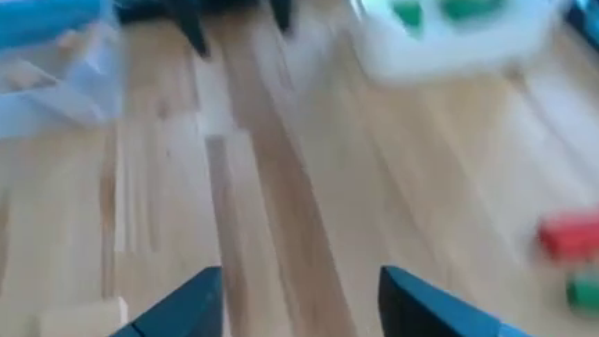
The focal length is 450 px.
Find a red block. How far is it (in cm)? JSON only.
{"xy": [580, 235], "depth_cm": 33.3}
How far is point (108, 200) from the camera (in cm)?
41.1
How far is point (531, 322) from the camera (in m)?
0.314
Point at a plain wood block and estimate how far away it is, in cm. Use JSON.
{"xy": [78, 325], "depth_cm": 33.0}
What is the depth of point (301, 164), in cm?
41.4
